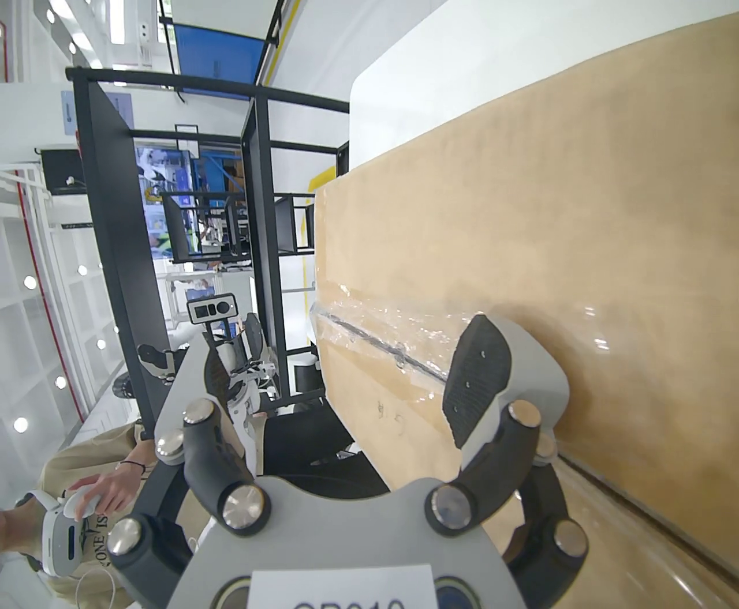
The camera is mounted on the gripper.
What's the range from the camera to pixel (398, 585) (centimetres)? Round it.
Answer: 5 centimeters.
What's the range from the camera to pixel (381, 248) (centimetres)? Round it.
Answer: 20 centimeters.
What's the range from the camera to pixel (527, 417) (centimetres)? Round it.
Answer: 7 centimeters.
